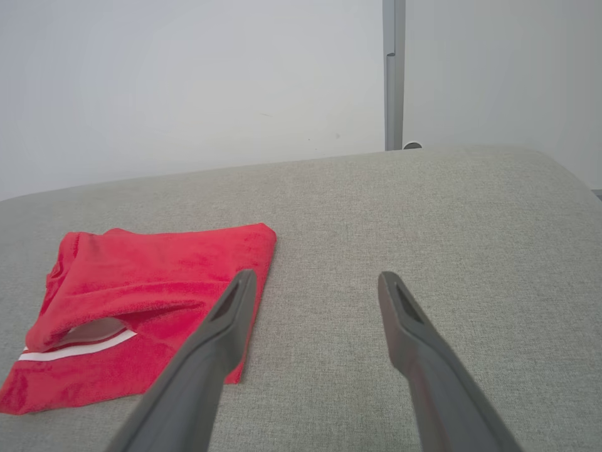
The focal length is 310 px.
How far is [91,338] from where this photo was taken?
26.6 cm

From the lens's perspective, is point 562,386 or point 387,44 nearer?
point 562,386

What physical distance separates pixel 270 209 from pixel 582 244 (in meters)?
0.322

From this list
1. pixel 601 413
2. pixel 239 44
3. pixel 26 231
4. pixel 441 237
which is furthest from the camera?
pixel 239 44

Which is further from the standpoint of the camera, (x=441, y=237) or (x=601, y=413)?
(x=441, y=237)

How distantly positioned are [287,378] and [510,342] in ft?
0.539

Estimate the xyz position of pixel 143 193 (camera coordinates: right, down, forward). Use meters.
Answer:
(-0.244, -0.050, 0.486)

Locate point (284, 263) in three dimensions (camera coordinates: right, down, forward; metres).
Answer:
(-0.016, 0.037, 0.308)

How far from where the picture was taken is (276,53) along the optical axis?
590mm

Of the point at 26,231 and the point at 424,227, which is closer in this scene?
the point at 424,227

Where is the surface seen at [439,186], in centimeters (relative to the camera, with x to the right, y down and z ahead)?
(16.9, -4.7, 36.7)

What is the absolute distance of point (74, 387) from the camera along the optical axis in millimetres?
242

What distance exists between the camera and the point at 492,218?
30.9 cm

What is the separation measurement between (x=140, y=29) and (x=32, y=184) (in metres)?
0.566

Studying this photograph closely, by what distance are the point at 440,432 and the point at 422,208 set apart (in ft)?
0.993

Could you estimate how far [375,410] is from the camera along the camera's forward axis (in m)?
0.200

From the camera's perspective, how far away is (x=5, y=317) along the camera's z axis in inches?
12.82

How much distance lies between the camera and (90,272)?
26.3cm

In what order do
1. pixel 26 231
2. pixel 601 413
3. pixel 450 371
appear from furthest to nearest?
pixel 26 231
pixel 601 413
pixel 450 371

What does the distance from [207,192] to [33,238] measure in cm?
25.4

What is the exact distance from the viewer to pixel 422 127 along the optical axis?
2.386 ft

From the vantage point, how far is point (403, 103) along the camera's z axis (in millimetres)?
696

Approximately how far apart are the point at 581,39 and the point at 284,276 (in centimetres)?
77.2
